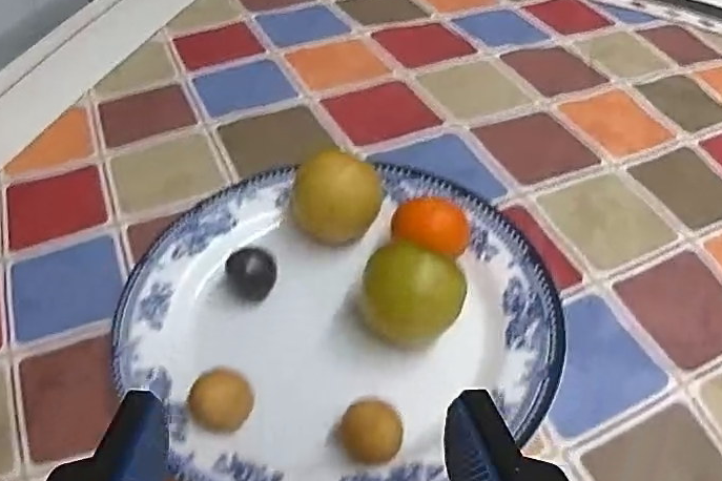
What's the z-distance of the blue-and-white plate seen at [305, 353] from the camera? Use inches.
11.9

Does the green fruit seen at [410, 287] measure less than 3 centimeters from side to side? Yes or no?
no

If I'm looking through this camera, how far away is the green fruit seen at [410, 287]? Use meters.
0.276

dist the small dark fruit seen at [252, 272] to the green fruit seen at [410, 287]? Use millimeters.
82

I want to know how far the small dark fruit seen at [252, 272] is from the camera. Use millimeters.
317

